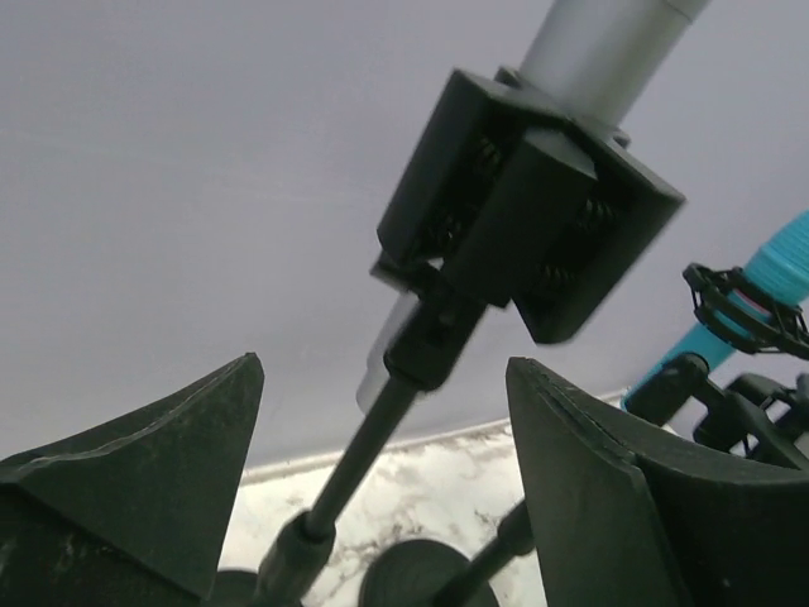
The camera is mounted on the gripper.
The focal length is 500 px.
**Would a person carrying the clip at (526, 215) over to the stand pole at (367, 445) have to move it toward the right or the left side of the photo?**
left

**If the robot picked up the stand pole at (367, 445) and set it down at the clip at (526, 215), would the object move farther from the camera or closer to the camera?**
closer

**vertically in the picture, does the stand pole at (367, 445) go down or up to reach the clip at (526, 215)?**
up

